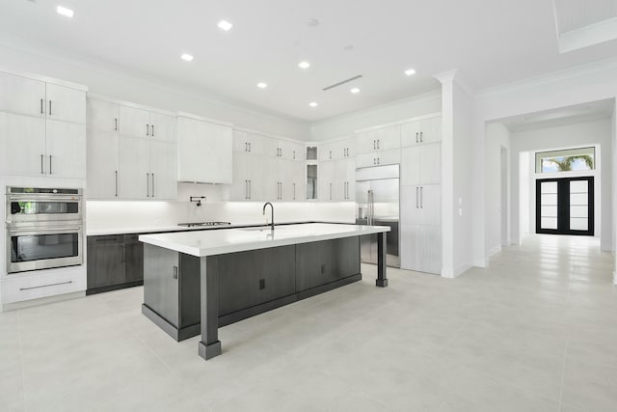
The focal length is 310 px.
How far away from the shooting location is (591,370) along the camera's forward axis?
219cm

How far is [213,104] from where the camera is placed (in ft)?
19.8

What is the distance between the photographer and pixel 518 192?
8953 mm

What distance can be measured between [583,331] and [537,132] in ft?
24.7

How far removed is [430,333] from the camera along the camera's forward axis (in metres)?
2.82

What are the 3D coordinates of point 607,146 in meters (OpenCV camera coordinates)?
(7.15, -1.43, 7.39)

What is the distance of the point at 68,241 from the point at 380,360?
3912 millimetres

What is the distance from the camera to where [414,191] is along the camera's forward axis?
5473mm

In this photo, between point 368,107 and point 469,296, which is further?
point 368,107

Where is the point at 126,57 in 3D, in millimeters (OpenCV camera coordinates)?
(-2558, -2090, 4355)

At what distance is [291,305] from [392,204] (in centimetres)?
301

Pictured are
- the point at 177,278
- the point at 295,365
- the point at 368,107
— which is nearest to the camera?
the point at 295,365

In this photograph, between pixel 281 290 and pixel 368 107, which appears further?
pixel 368 107

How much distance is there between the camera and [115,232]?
426cm

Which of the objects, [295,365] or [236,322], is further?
[236,322]

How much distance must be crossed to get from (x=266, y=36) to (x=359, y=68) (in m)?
1.62

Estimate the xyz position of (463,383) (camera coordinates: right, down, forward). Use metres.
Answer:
(1.02, 1.16, 2.03)

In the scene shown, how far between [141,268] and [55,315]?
4.02ft

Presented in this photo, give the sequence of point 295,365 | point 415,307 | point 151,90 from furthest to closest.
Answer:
1. point 151,90
2. point 415,307
3. point 295,365

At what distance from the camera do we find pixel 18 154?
356 centimetres

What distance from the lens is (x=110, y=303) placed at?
12.2 ft

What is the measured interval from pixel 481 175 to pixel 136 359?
5.98 metres

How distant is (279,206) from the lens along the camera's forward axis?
7395 mm
